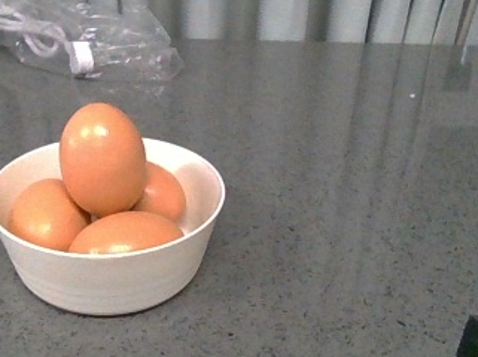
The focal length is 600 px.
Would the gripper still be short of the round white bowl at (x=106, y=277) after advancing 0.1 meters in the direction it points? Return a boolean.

True

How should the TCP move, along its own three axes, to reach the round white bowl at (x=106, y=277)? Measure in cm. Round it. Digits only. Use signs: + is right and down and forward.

-3, 9, 13

